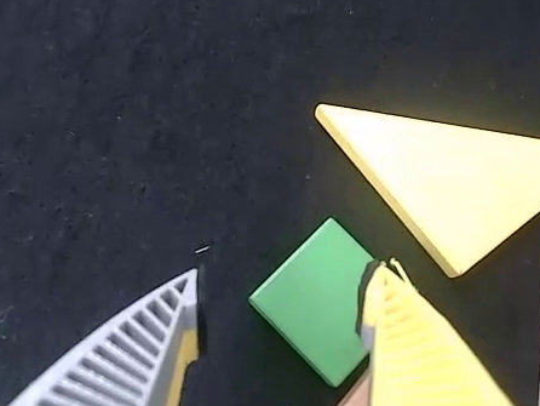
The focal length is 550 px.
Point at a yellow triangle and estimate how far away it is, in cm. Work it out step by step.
Pixel: (463, 186)
Endpoints: (441, 266), (463, 128)
Span in pixels = √((463 − 441)² + (266 − 128)²) = 140 px
Actual span ≈ 4.5 cm
Distance = focal length × actual span / span in pixels = 550 × 4.5 / 140 = 17.7 cm
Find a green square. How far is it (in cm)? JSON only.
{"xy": [308, 299], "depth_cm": 15.9}
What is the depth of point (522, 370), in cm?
16.5
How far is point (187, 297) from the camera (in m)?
0.12
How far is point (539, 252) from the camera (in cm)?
17.4
